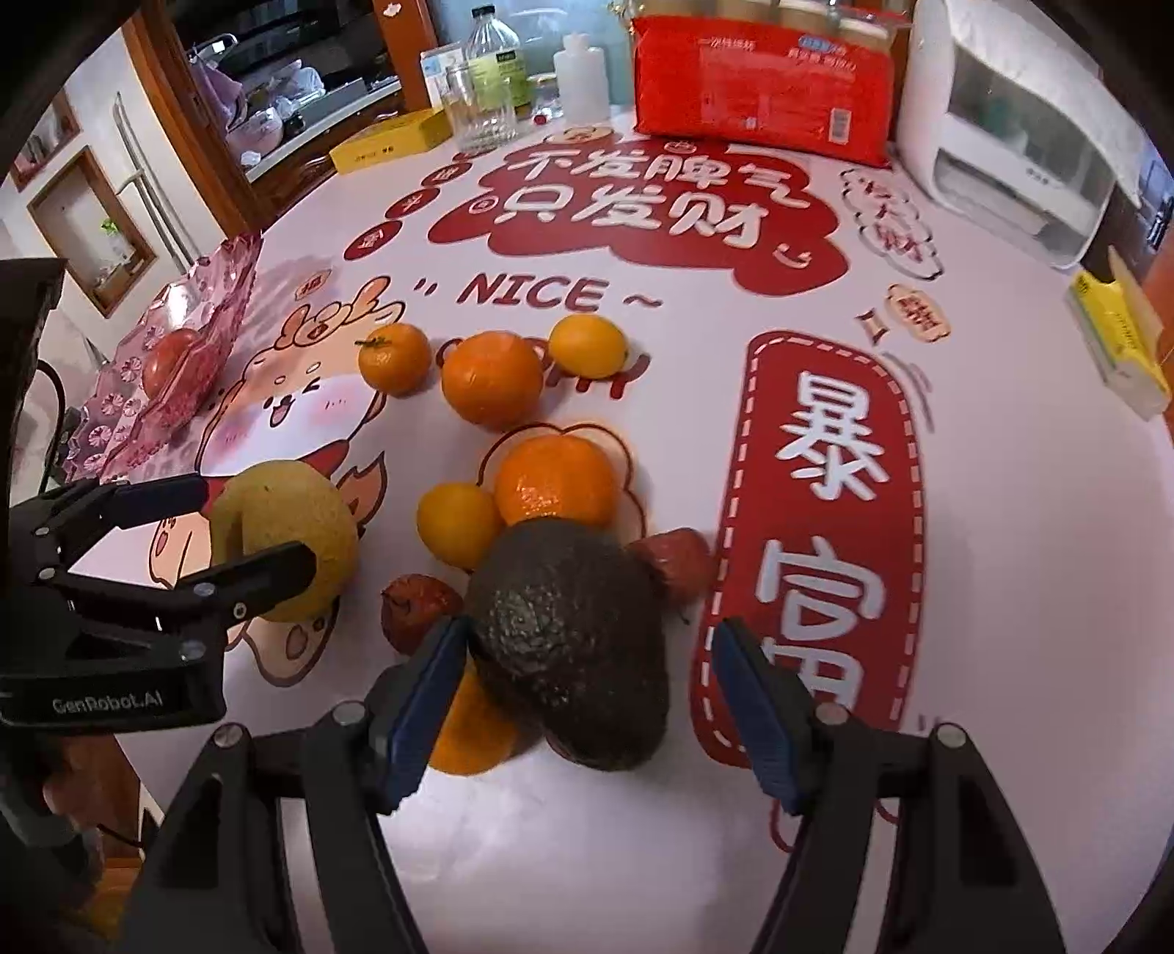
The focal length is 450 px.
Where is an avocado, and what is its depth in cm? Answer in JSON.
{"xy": [569, 641], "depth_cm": 10.8}
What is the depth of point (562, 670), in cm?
10.8
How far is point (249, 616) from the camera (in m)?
0.102
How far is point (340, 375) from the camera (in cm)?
23.9
